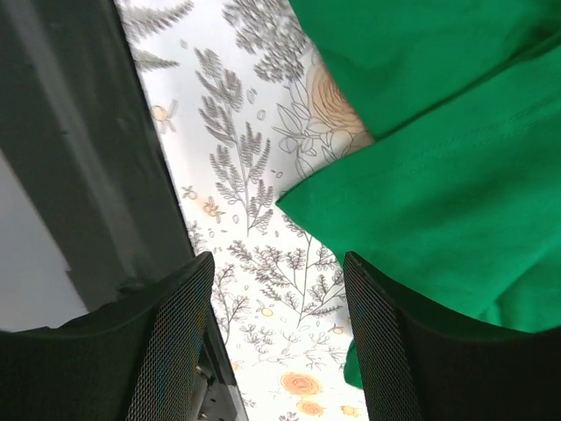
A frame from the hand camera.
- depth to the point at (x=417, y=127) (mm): 157
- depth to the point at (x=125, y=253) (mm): 260
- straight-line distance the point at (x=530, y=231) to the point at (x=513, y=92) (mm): 72
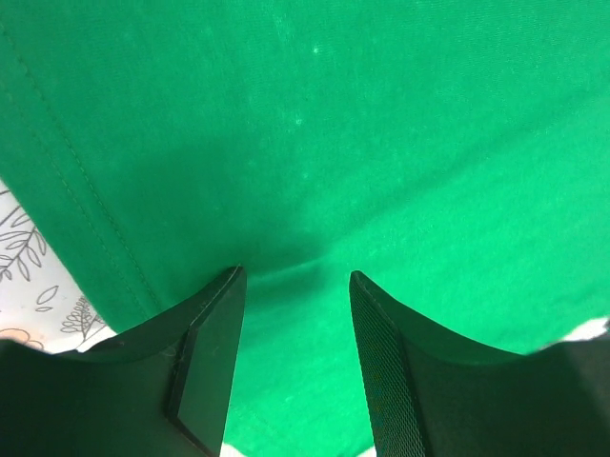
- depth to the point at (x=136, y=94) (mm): 102
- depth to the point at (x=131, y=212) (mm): 120
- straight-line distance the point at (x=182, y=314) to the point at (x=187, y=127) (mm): 55
